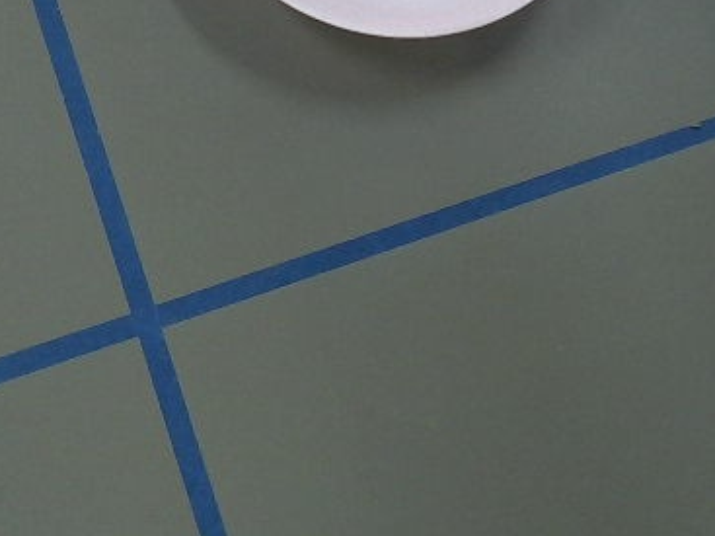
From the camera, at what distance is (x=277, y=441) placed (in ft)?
1.285

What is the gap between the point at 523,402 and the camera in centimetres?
40.4

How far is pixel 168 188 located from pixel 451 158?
0.417 feet

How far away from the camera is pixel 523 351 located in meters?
0.407

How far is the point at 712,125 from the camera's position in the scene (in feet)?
1.401

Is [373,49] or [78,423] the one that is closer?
[78,423]

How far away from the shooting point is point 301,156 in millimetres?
404

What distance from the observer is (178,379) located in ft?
1.278

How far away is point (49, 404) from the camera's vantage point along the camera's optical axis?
38.3 centimetres

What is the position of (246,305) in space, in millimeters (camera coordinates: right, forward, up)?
(-48, 396, -16)

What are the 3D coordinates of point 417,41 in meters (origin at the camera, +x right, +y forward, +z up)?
(0.028, 0.415, 0.105)

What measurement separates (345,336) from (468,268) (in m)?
0.063

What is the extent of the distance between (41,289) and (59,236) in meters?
0.023

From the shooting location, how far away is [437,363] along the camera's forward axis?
40.2 centimetres

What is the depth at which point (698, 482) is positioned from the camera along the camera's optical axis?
41.0 cm

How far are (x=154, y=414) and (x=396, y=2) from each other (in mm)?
211

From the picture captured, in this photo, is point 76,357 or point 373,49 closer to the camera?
point 76,357

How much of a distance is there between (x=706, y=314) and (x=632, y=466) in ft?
0.257

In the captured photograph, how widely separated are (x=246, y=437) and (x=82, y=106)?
160mm

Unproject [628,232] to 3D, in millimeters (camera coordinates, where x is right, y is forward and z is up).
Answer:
(126, 417, 16)
